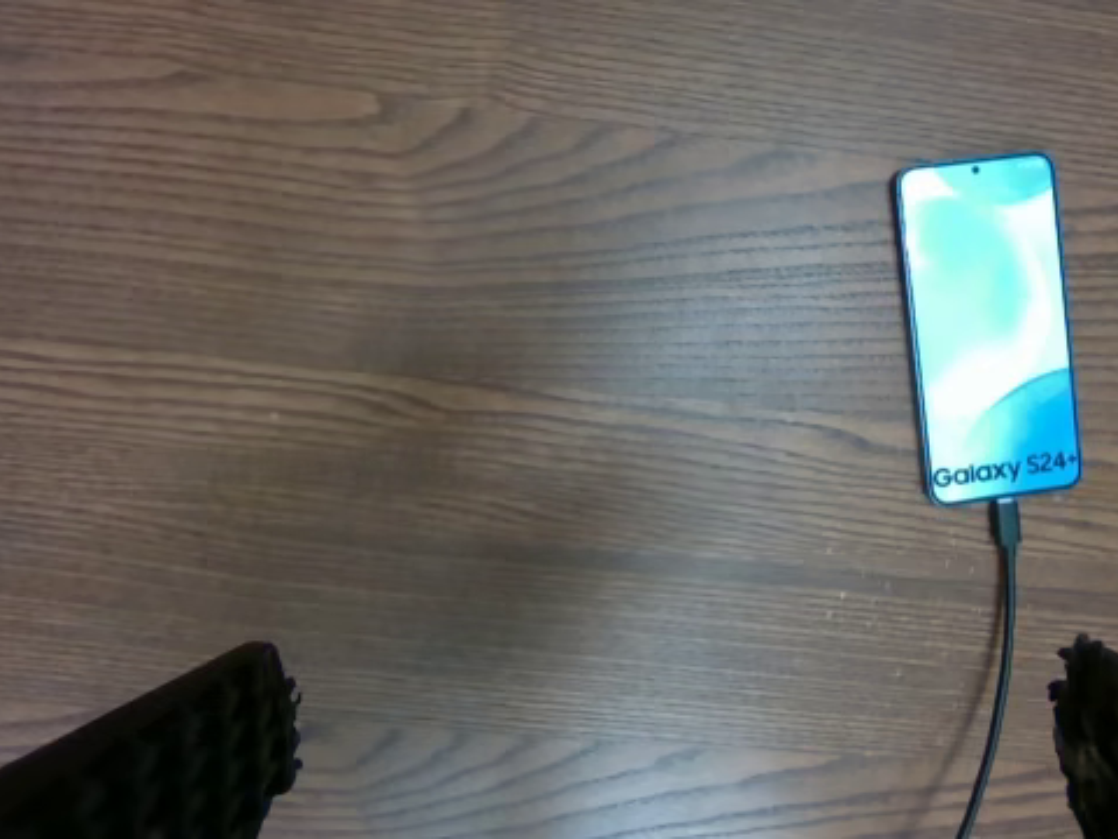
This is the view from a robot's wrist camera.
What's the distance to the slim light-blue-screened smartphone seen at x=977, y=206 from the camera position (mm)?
344 mm

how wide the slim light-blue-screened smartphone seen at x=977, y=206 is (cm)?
7.2 cm

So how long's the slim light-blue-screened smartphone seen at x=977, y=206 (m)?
0.155 m

